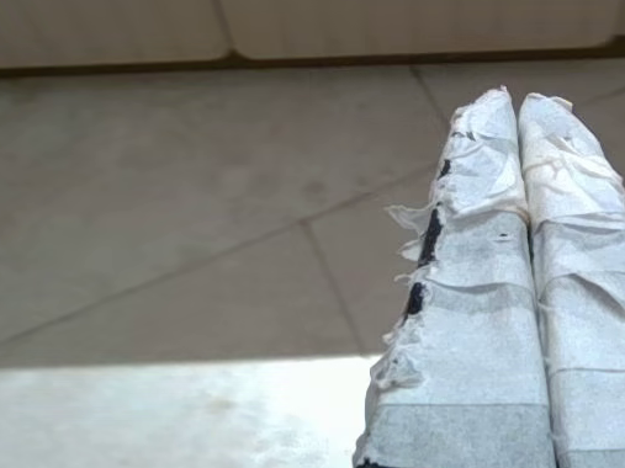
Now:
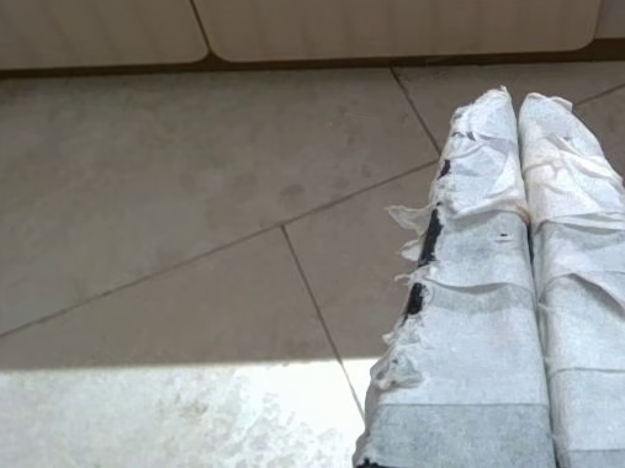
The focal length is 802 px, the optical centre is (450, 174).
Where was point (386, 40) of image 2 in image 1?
[407, 36]
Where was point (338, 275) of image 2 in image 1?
[362, 271]
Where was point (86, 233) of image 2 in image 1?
[110, 230]
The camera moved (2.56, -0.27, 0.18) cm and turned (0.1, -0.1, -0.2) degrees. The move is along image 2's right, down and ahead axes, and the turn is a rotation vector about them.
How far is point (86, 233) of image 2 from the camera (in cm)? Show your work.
Match in image 1: (110, 230)
Lens distortion: small
Corrected for the turn = (110, 230) rotated by (-0.1, 0.1, 0.2) degrees = (111, 230)
Shift in x = 111 − 86 = 25 px
Pixels from centre = 111 − 450 = -339 px
Depth = (focal length × move right − pixels from centre × move ahead) ÷ shift = (802 × 2.56 − (-339) × 0.18) ÷ 25 = (2053.12 − (-61.02)) ÷ 25 = 2114.14 ÷ 25 = 84.6 cm
